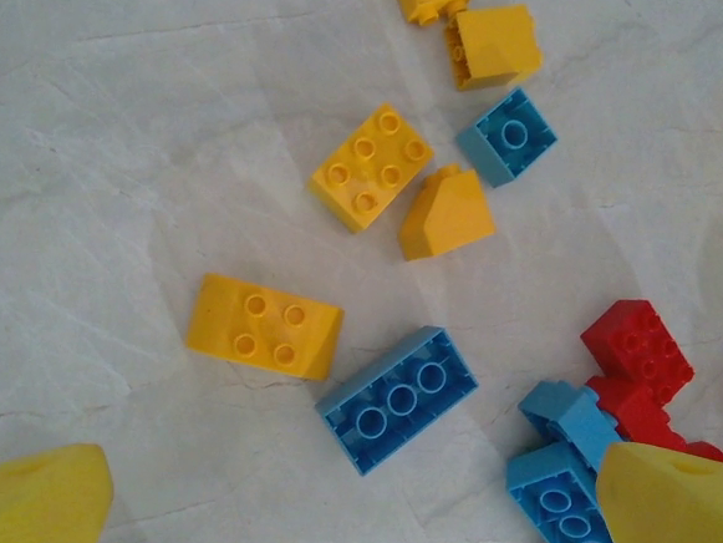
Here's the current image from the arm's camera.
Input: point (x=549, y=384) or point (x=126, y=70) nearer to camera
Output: Point (x=126, y=70)
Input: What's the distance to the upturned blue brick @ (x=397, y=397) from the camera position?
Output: 21.1 centimetres
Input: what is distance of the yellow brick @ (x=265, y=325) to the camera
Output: 19.4 centimetres
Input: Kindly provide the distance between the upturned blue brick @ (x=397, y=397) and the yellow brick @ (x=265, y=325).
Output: 6.6 centimetres
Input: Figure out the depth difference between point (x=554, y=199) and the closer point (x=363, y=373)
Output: 4.0 centimetres
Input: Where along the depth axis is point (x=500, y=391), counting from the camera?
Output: 24.1 centimetres
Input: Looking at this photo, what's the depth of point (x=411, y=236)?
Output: 21.7 centimetres
